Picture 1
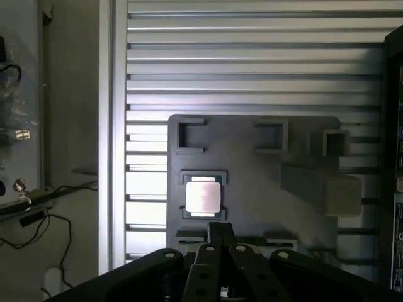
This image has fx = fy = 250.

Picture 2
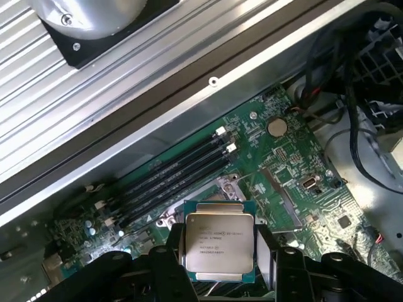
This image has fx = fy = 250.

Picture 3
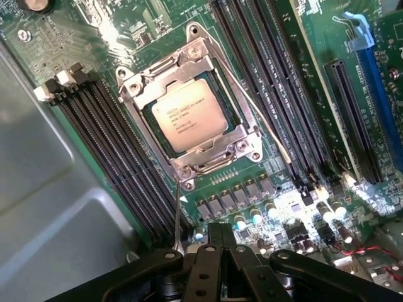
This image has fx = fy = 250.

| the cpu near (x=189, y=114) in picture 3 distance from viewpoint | 16.8 centimeters |
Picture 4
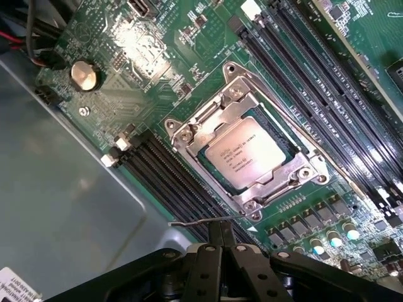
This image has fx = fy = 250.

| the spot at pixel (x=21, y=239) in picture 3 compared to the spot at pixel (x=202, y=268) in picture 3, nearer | the spot at pixel (x=202, y=268) in picture 3 |
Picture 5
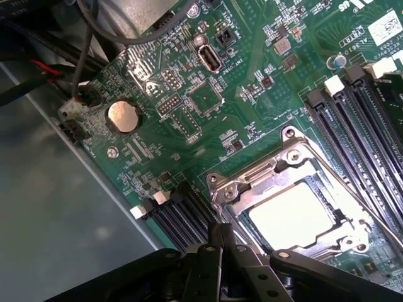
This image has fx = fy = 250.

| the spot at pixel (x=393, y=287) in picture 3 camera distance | 16.8 centimeters |
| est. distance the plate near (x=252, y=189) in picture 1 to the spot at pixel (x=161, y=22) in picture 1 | 24.2 centimeters |
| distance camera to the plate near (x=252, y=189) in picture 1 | 30.9 centimeters |
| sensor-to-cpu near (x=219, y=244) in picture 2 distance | 14.1 centimeters |
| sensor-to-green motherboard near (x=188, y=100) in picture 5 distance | 15.2 centimeters |
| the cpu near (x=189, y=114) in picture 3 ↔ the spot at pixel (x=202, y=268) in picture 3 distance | 10.5 centimeters |
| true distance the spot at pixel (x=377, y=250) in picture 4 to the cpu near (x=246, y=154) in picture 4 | 12.2 centimeters |
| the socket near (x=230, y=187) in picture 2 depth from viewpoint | 26.1 centimeters |
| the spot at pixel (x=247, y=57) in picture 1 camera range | 31.1 centimeters |
